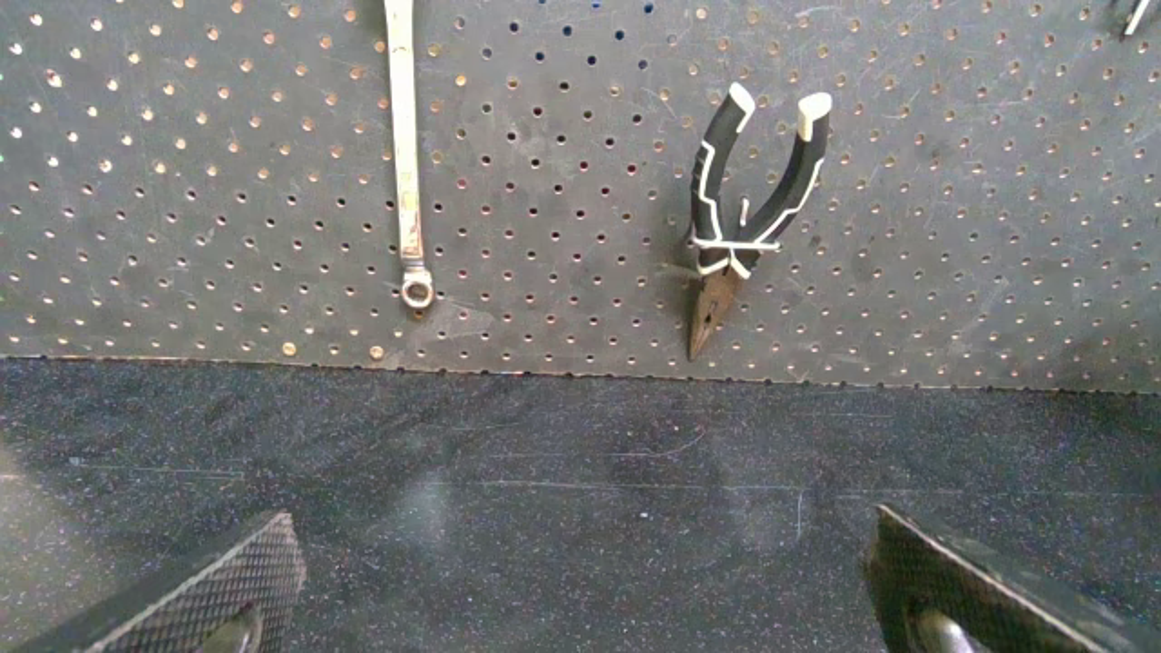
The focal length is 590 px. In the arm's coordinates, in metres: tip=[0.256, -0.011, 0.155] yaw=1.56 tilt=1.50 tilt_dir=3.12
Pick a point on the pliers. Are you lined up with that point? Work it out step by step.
Pliers: pixel (731, 262)
Where the gripper would land if lowered vertically: below the picture
Offset right in the picture ≈ 0.077 m
Offset up in the picture ≈ 0.222 m
Picture right, in the arm's axes = (cos(yaw), sin(yaw)) = (cos(1.56), sin(1.56)) = (0.011, 1.000)
Picture up, in the arm's axes = (-sin(yaw), cos(yaw)) = (-1.000, 0.011)
Move = offset right × picture right + offset up × picture up = 0.077 × (0.011, 1.000) + 0.222 × (-1.000, 0.011) = (-0.221, 0.079) m
New position = tip + move = (0.256, -0.011) + (-0.221, 0.079) = (0.035, 0.068) m
Distance to move = √((-0.221)² + 0.079²) = 0.235 m
Lined up (within 0.02 m)? 0.235 ≥ 0.02, so no
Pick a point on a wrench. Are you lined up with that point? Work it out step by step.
Wrench: pixel (418, 291)
Where the gripper would land if lowered vertically: below the picture
Offset right in the picture ≈ -0.096 m
Offset up in the picture ≈ 0.240 m
Picture right, in the arm's axes = (cos(yaw), sin(yaw)) = (cos(1.56), sin(1.56)) = (0.011, 1.000)
Picture up, in the arm's axes = (-sin(yaw), cos(yaw)) = (-1.000, 0.011)
Move = offset right × picture right + offset up × picture up = -0.096 × (0.011, 1.000) + 0.240 × (-1.000, 0.011) = (-0.241, -0.093) m
New position = tip + move = (0.256, -0.011) + (-0.241, -0.093) = (0.015, -0.104) m
Distance to move = √((-0.241)² + (-0.093)²) = 0.258 m
Lined up (within 0.02 m)? 0.258 ≥ 0.02, so no
